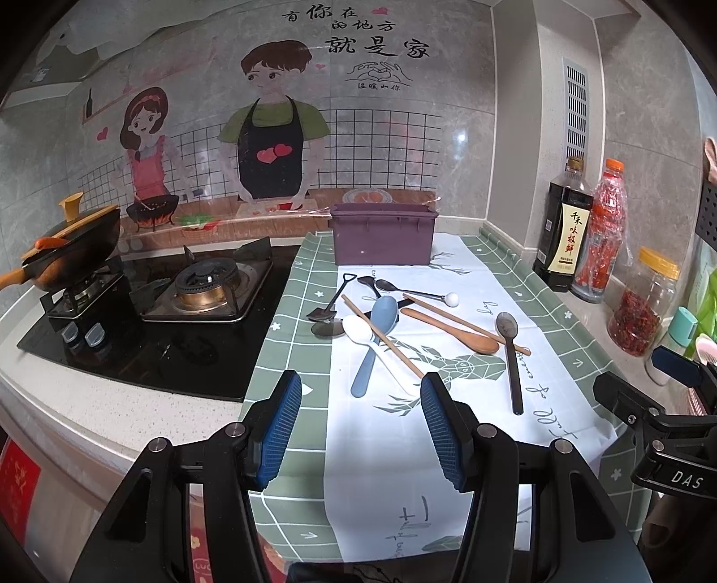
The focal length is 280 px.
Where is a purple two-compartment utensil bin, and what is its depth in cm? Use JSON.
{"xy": [392, 233], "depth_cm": 48.5}
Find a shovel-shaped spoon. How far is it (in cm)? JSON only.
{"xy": [319, 314], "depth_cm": 38.0}
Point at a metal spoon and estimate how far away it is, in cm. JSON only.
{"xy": [506, 324], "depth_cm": 34.2}
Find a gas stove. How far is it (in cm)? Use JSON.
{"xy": [183, 322], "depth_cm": 35.0}
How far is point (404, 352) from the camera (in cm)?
32.1
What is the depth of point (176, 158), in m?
0.53
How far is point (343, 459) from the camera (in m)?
0.20
